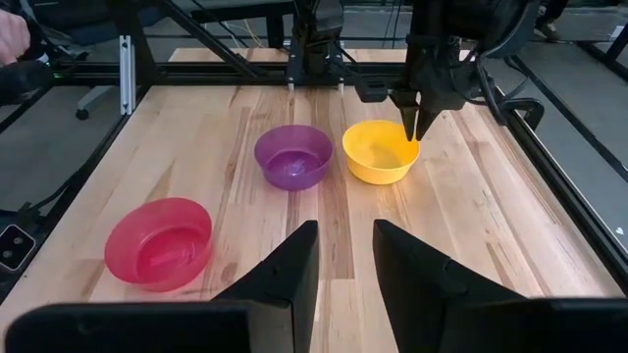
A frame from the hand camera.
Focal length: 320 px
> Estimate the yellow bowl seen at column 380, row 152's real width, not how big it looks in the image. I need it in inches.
Around 4.5 in across.
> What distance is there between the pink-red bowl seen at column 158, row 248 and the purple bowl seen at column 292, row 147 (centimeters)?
I get 25.3 cm.
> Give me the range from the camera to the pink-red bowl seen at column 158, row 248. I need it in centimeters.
40.7 cm from the camera.
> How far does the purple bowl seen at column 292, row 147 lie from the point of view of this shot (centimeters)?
Looks like 54.0 cm.
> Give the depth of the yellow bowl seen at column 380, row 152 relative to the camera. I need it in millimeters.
Roughly 531 mm from the viewpoint.
